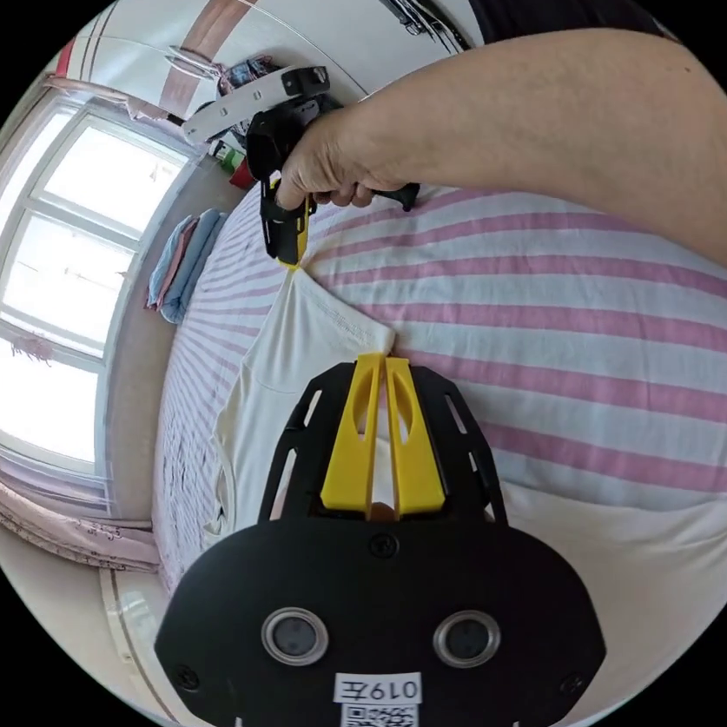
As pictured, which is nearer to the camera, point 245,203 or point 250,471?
point 250,471

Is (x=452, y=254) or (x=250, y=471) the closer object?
(x=452, y=254)

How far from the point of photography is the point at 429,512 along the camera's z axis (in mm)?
61

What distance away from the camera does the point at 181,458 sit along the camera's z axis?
71.2 cm

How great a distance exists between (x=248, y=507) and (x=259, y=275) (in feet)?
1.478

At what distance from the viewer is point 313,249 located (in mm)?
348

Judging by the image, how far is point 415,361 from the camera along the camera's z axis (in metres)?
0.200

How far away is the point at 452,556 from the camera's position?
43 mm

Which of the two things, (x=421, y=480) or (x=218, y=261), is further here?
(x=218, y=261)

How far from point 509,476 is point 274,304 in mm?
385

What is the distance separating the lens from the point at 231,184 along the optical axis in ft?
5.172

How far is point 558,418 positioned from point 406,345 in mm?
131

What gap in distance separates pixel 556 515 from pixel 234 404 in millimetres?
459

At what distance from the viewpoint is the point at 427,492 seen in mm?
64

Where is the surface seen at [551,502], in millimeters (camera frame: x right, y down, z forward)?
(111, 84, 106)

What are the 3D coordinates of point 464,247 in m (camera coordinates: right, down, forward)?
(0.086, -0.100, 0.186)

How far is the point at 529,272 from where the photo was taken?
146 millimetres

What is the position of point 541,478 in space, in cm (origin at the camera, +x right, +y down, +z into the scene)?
(10.9, 7.2, 11.7)

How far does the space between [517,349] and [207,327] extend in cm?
84.3

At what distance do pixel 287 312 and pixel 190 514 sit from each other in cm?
77.1

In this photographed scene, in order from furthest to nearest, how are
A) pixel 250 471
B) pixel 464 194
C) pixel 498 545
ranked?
pixel 250 471, pixel 464 194, pixel 498 545

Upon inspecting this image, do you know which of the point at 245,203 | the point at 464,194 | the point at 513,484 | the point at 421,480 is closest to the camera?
the point at 421,480

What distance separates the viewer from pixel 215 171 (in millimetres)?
1436
